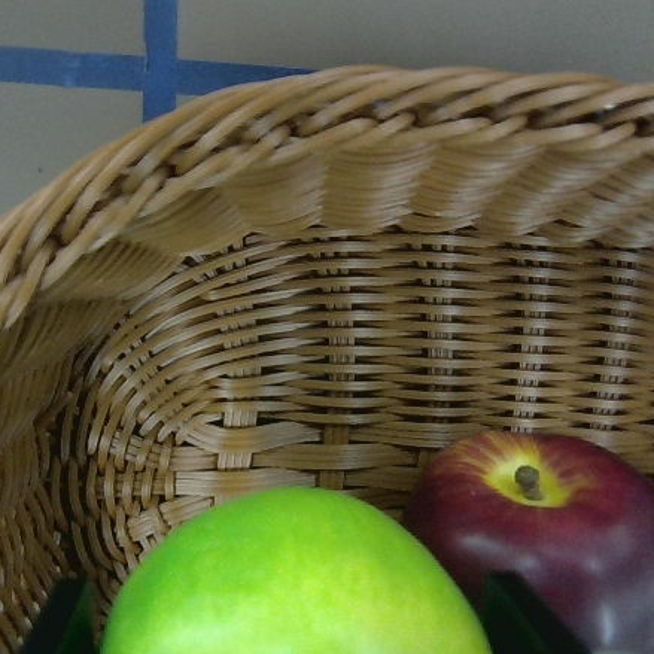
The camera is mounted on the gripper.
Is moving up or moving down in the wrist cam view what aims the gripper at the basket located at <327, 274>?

up

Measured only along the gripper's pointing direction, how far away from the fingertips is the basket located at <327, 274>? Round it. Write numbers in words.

six centimetres

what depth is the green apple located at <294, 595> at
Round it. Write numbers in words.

thirteen centimetres

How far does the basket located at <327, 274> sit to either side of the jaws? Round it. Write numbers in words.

right by two centimetres

